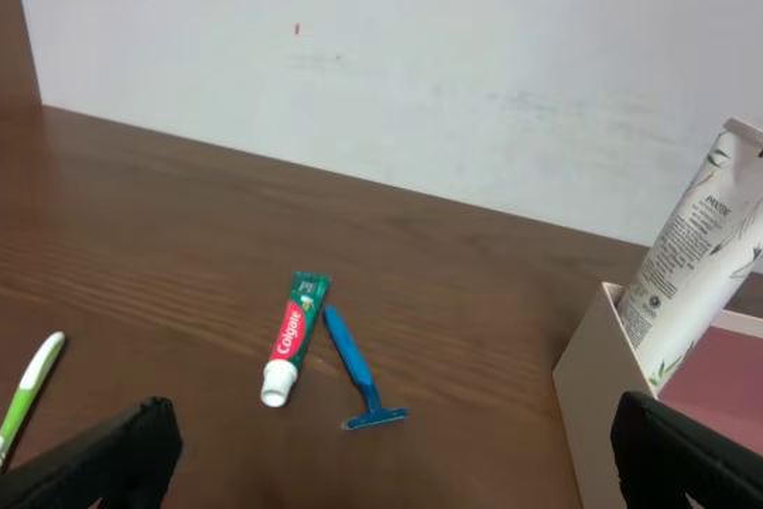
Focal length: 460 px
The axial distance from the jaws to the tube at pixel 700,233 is 16 cm.
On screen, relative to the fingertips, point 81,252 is higher.
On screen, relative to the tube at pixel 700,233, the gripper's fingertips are lower.
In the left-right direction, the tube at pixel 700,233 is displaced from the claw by 17 cm to the right.
